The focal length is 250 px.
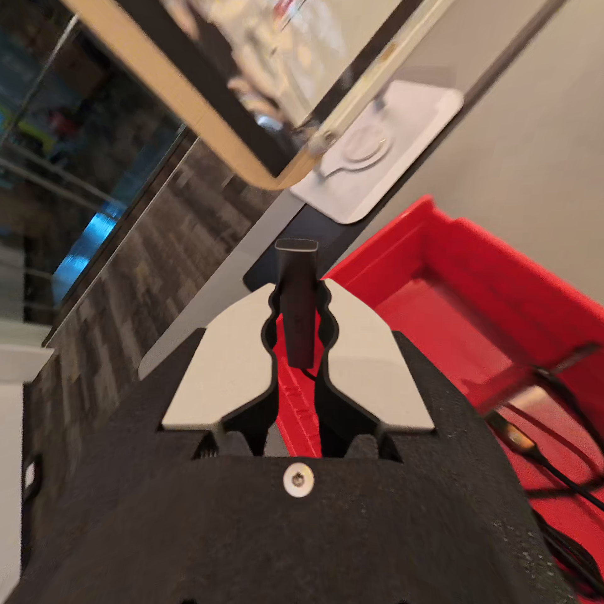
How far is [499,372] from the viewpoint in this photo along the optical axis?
0.229 m

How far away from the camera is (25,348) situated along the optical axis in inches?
88.22

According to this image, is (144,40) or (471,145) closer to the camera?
(144,40)

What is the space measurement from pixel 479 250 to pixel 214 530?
0.225m

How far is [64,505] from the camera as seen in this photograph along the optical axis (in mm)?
49

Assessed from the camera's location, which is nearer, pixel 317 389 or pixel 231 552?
pixel 231 552

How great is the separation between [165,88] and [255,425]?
23.9cm

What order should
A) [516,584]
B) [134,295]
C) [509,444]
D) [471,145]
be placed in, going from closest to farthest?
[516,584]
[509,444]
[471,145]
[134,295]

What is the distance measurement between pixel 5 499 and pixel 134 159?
3145mm

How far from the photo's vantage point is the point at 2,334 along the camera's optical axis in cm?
231.8

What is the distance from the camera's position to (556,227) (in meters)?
0.243

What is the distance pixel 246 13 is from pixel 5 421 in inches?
129.77

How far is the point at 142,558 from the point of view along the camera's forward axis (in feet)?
0.131

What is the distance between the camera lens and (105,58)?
3.673 meters

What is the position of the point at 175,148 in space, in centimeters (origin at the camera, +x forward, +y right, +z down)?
(240.5, -119.9, -145.8)

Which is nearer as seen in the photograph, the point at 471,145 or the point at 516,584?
the point at 516,584

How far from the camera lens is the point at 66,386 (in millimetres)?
2091

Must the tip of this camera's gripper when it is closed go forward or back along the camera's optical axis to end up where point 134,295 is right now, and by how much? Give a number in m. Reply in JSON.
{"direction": "forward", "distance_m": 1.842}

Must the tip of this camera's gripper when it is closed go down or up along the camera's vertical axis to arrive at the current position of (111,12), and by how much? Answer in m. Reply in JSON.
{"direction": "up", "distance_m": 0.174}

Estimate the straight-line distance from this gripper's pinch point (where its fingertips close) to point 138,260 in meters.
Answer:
2.429

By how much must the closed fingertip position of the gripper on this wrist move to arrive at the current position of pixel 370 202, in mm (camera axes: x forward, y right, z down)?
(202, 94, -127)

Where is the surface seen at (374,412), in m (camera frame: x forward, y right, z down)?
(0.066, 0.019, 0.029)

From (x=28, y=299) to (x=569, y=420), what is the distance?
15.113 feet

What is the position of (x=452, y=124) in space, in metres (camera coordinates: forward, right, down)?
(0.328, 0.195, -0.230)

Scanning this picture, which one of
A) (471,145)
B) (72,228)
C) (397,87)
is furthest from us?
(72,228)

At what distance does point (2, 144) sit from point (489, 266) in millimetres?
3099

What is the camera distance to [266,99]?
8.21 inches
